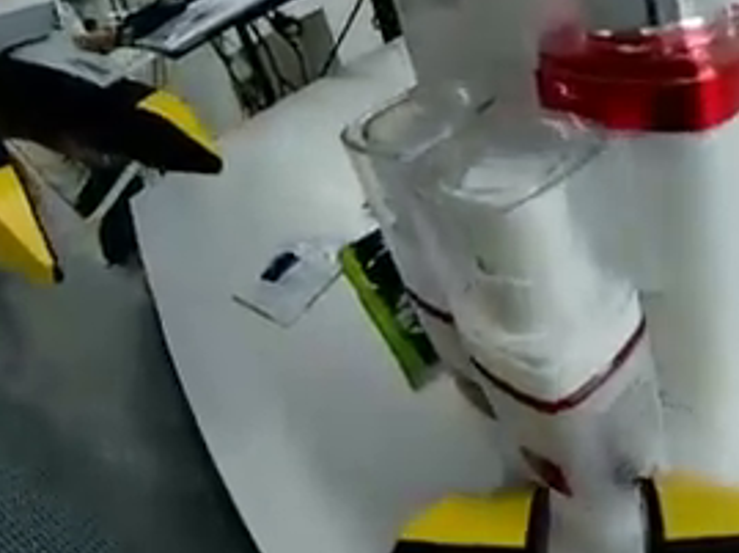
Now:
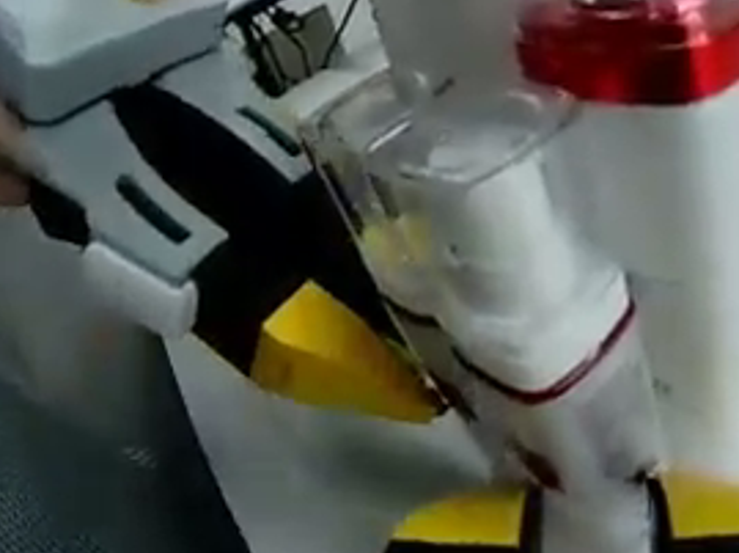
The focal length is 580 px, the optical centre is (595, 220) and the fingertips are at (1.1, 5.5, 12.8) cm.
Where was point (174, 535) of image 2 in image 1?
[177, 528]
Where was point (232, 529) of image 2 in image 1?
[236, 523]
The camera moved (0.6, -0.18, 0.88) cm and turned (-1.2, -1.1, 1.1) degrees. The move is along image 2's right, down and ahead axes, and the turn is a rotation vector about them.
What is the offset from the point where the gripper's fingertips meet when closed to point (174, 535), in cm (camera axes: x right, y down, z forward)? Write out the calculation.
In image 1: (177, 528)
Lens distortion: too large to triangulate
Depth ≈ 16.0 cm
Right of the camera ≈ -16.8 cm
Down from the camera ≈ 12.6 cm
Offset = (right, down, depth) - fingertips = (-16.8, 12.6, 16.0) - (1.1, 5.5, 12.8) = (-17.9, 7.1, 3.2) cm
Would closing now pinch that exact spot? no
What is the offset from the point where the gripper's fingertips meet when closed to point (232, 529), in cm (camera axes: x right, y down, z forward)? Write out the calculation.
In image 1: (236, 523)
Lens distortion: too large to triangulate
Depth ≈ 16.3 cm
Right of the camera ≈ -13.6 cm
Down from the camera ≈ 11.6 cm
Offset = (right, down, depth) - fingertips = (-13.6, 11.6, 16.3) - (1.1, 5.5, 12.8) = (-14.7, 6.1, 3.5) cm
Would closing now pinch that exact spot? no
